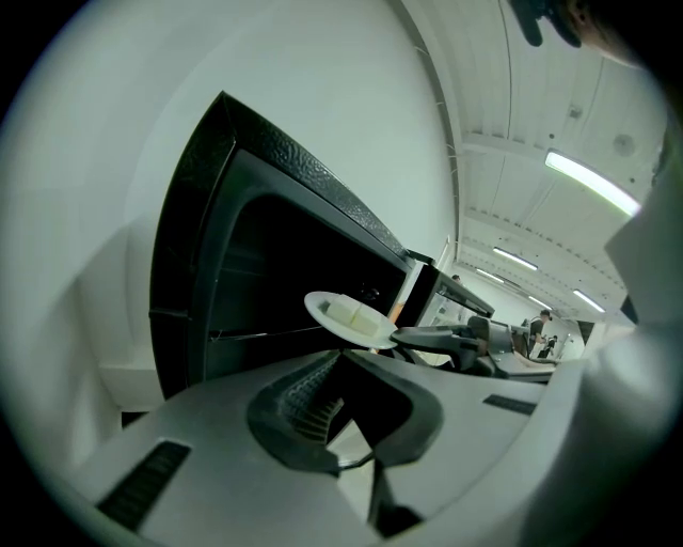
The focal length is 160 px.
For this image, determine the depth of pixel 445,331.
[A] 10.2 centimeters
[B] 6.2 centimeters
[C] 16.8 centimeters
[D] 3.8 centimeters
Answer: C
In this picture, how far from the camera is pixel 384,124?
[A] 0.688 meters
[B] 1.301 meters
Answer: A
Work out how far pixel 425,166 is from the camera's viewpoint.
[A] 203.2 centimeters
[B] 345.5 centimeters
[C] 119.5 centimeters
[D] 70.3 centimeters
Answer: C
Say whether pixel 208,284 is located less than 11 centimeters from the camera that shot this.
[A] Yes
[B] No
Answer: A
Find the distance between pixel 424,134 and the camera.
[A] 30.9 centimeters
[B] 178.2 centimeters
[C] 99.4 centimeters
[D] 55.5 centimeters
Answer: C
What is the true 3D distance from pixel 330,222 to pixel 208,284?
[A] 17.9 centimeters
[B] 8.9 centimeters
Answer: B
